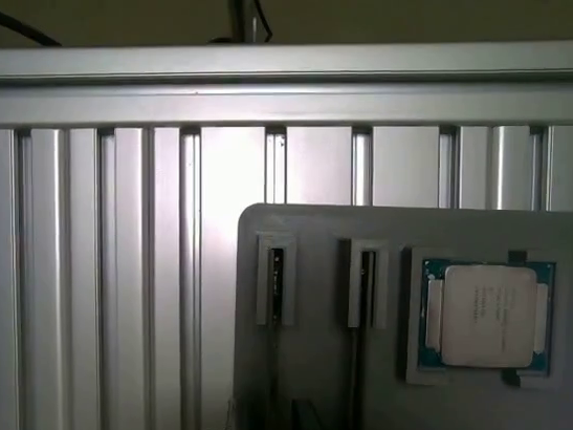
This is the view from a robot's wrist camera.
> Set the gripper width for the square silver processor chip: how wide is it (cm)?
I'd say 3.8 centimetres.
> camera to the square silver processor chip distance pls
Use cm.
Maybe 16.7 centimetres.
